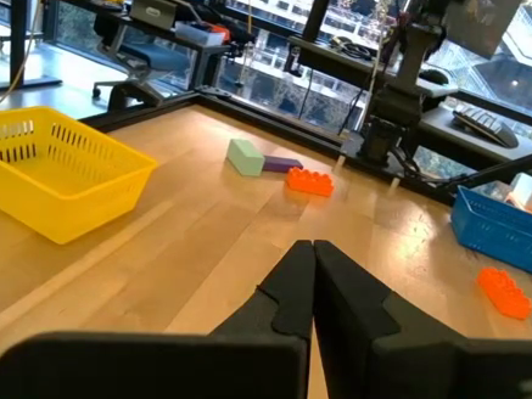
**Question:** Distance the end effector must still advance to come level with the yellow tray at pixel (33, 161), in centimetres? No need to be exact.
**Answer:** Around 31 centimetres.

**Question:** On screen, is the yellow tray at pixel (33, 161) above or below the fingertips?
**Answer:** Above.

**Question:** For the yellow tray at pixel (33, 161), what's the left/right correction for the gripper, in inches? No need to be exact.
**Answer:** Left by 11 inches.

